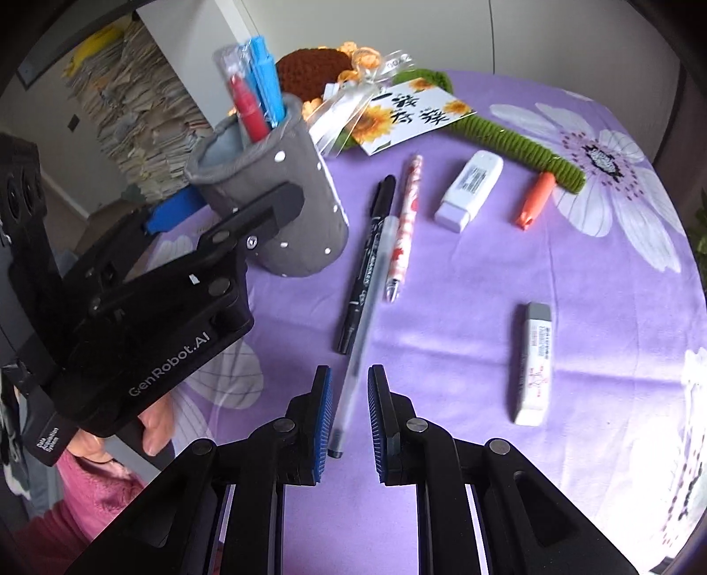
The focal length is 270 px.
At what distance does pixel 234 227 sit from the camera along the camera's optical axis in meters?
0.097

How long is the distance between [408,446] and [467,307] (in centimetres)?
9.6

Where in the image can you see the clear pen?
[360, 336]

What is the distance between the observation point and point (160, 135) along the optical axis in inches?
29.39

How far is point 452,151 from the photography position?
7.83 inches

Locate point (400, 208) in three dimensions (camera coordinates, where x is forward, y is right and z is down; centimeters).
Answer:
(18.4, 3.5, -6.7)

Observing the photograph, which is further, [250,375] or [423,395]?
[250,375]

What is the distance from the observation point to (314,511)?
0.381ft

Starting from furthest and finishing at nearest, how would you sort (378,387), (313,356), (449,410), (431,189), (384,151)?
(384,151), (431,189), (313,356), (449,410), (378,387)

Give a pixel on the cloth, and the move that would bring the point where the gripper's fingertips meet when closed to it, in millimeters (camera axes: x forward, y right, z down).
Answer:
[575, 310], offset (-6, 134, -32)

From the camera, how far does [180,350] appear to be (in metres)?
0.066

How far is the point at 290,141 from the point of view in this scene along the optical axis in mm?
103

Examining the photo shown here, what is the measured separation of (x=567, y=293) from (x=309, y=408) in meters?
0.159

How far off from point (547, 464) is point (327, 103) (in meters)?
0.295

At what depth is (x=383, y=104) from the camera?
20.5cm

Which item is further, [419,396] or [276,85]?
[419,396]

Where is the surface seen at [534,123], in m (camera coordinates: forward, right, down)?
(0.197, 0.199, -0.194)

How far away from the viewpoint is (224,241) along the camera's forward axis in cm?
8.6
